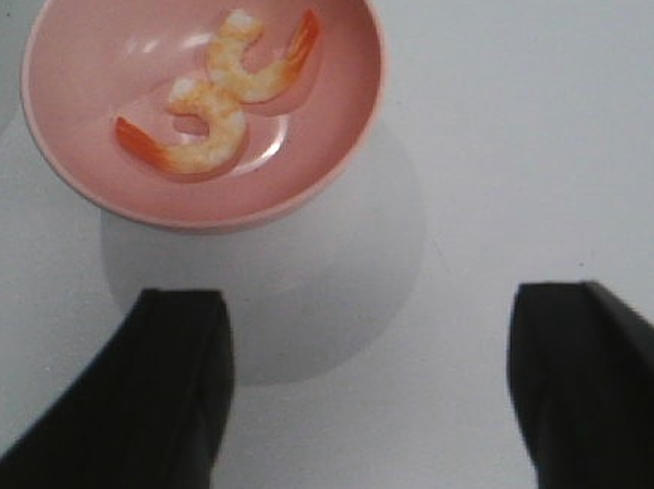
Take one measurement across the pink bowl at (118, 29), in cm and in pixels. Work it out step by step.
Physical size ≈ 13.1 cm
Opposite edges: (25, 53), (381, 92)
Apparent size = sqrt((381 - 25)^2 + (92 - 53)^2) = 358 px
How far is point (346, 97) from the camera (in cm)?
30.2
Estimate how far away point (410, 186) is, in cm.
32.5
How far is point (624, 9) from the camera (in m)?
0.370
